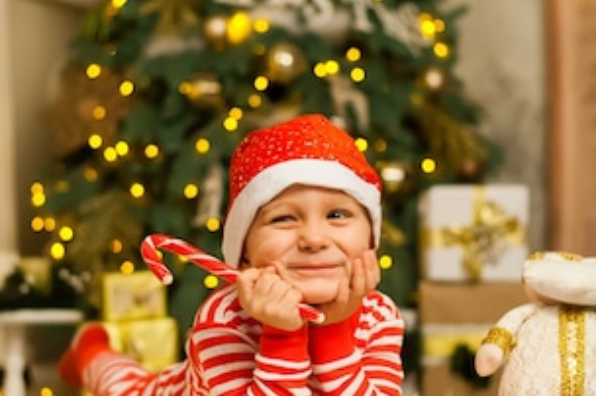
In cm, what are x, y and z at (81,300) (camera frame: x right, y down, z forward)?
(-61, 29, 366)

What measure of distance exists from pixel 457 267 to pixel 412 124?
1.95 ft

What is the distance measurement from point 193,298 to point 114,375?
0.98 m

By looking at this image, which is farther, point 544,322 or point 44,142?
point 44,142

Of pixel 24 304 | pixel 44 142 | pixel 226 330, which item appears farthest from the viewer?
pixel 44 142

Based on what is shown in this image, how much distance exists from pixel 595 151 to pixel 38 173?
184cm

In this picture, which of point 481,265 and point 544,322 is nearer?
point 544,322

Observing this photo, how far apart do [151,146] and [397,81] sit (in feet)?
2.49

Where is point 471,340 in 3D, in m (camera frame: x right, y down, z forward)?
(0.47, 0.39, 3.56)

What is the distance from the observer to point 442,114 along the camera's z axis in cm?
402

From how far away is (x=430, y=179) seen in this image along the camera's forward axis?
12.8 feet

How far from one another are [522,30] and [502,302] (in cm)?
134

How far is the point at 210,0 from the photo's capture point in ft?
12.1

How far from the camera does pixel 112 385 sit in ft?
8.40

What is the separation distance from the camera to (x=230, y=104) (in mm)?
3649

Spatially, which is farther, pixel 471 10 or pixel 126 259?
pixel 471 10

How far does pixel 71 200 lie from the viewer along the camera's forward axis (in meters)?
3.75

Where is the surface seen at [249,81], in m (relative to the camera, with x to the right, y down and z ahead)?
(-0.13, -0.32, 3.66)

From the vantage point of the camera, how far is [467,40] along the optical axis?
4664 mm

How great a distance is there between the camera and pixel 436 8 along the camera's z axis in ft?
14.0

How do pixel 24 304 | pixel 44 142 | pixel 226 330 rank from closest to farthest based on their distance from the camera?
pixel 226 330
pixel 24 304
pixel 44 142

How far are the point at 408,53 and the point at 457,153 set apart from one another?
1.25 ft

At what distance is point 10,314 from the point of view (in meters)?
3.48
